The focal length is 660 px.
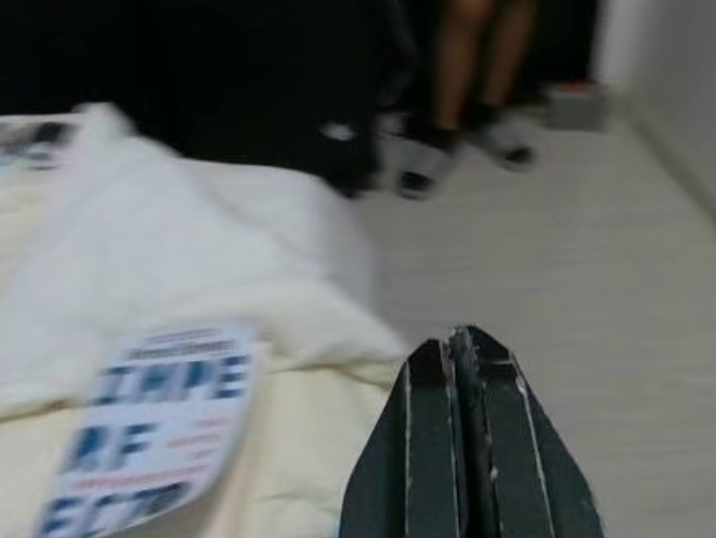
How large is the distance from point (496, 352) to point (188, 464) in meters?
0.47

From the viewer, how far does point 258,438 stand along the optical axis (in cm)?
56.3

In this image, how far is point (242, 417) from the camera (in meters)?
0.55

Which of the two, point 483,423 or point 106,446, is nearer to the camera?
point 483,423

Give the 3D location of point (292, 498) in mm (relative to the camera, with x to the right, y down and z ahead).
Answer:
(-52, 186, 544)

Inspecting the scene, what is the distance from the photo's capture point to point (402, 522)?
7.2cm

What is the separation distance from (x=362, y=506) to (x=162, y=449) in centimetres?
50.2

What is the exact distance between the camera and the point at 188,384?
22.93 inches

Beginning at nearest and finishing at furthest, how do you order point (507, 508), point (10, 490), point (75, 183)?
point (507, 508)
point (10, 490)
point (75, 183)

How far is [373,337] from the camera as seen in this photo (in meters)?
0.67

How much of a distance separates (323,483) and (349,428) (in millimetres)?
64

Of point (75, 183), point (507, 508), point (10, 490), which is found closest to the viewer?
point (507, 508)

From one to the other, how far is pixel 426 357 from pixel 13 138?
0.98 meters

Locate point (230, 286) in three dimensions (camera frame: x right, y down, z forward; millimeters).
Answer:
(-128, 17, 678)

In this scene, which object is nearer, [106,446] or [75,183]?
[106,446]

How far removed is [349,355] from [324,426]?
0.08m

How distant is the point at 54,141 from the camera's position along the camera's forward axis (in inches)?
35.79

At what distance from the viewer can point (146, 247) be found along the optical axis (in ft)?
2.38

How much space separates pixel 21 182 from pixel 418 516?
0.93 meters

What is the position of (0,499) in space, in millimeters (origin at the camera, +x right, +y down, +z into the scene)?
(-284, 184, 550)

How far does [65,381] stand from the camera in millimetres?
615

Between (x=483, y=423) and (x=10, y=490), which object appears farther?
(x=10, y=490)

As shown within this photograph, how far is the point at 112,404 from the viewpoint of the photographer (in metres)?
0.58
